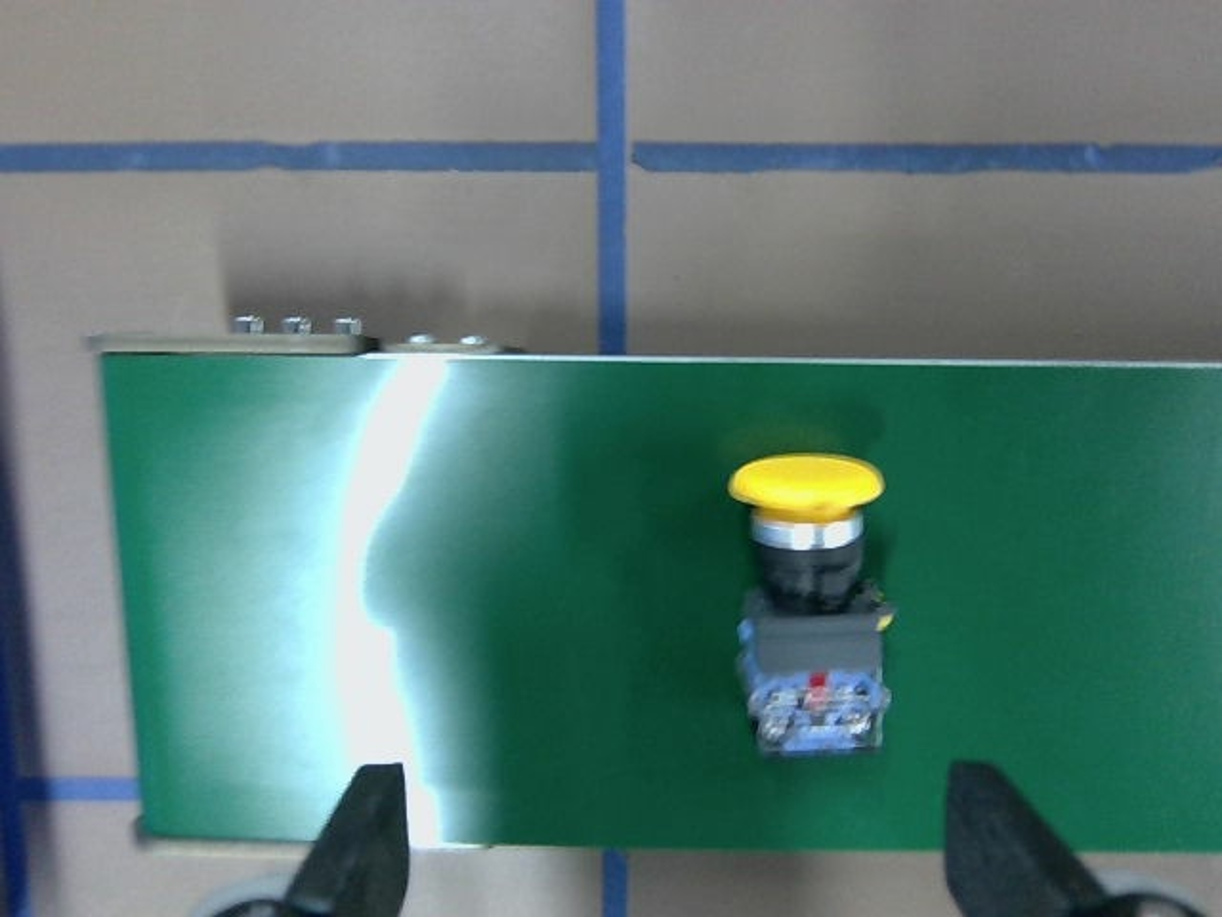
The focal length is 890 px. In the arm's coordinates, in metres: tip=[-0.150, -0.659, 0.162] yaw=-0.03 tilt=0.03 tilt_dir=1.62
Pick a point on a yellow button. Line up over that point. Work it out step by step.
Yellow button: at (812, 486)
Where the gripper would land: (661, 626)
Gap right in the image ≈ 0.042 m
Gap up in the image ≈ 0.043 m
Image right, in the arm's axes = (cos(yaw), sin(yaw)) = (cos(-0.03), sin(-0.03)) = (1.000, -0.030)
Image up, in the arm's axes = (-sin(yaw), cos(yaw)) = (0.030, 1.000)
Move = gap right × image right + gap up × image up = 0.042 × (1.000, -0.030) + 0.043 × (0.030, 1.000) = (0.043, 0.042) m
Goal = tip + move = (-0.150, -0.659) + (0.043, 0.042) = (-0.107, -0.617) m
Distance to move = √(0.043² + 0.042²) = 0.060 m
Lined up to begin with (within 0.02 m)? 0.060 ≥ 0.02, so no
